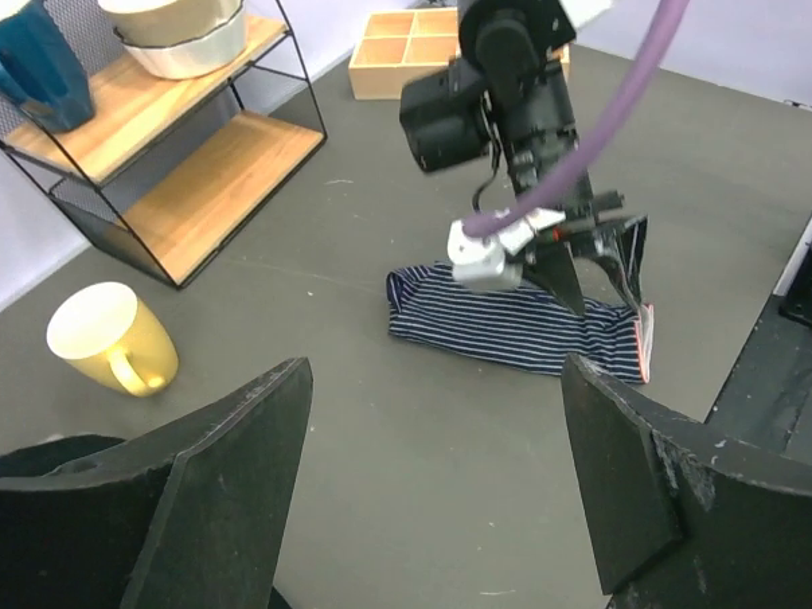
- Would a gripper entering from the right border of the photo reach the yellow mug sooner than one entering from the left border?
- No
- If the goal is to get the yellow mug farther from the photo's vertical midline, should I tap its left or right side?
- Right
